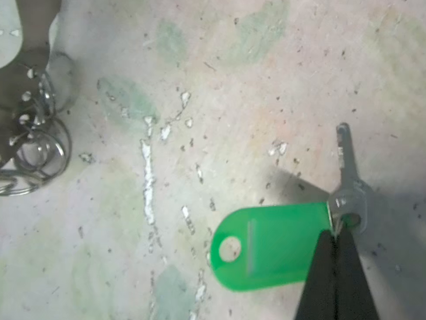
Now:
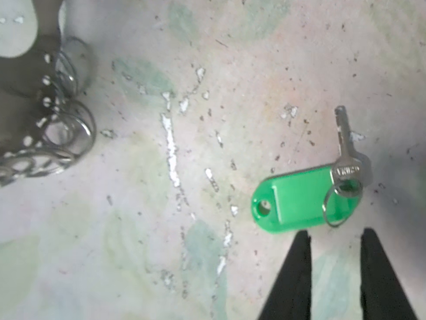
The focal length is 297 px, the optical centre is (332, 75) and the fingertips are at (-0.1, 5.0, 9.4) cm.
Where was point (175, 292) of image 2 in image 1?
out of view
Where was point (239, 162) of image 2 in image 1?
[219, 202]
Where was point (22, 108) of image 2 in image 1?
out of view
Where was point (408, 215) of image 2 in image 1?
[413, 288]
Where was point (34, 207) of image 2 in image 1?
[7, 231]
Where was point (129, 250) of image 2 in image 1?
[96, 292]
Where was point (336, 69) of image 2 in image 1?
[333, 101]
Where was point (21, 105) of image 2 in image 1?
out of view
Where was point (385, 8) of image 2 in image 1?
[393, 35]
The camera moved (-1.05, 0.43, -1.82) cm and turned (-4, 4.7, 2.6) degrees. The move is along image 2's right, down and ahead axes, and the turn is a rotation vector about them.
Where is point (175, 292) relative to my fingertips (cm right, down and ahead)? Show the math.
Match in image 1: out of view, so can't triangulate
Estimated depth ~ 14.0 cm
Right of the camera ~ -7.5 cm
Down from the camera ~ 9.6 cm
From the fingertips = (right, down, depth) - fingertips = (-7.5, 9.6, 14.0) - (-0.1, 5.0, 9.4) = (-7.4, 4.6, 4.6) cm
Is that point where the fingertips would close? no
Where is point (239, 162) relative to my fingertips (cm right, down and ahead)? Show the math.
Match in image 1: (219, 202)
Lens distortion: small
With the camera's turn undone = (219, 202) rotated by (4, -4.7, -2.6) degrees = (199, 188)
Disparity in x = 199 - 239 = -40 px
Pixels from centre = 199 - 332 = -133 px
Depth = (focal length * move right - pixels from centre * move ahead) / disparity = (297 * (-1.05) - (-133) * (-1.82)) / (-40) = (-311.85 - 242.06) / (-40) = -553.91 / (-40) = 13.8 cm
Right of the camera ~ -4.3 cm
Down from the camera ~ 3.8 cm
From the fingertips = (right, down, depth) - fingertips = (-4.3, 3.8, 13.8) - (-0.1, 5.0, 9.4) = (-4.2, -1.2, 4.4) cm
Is that point where the fingertips would close? no
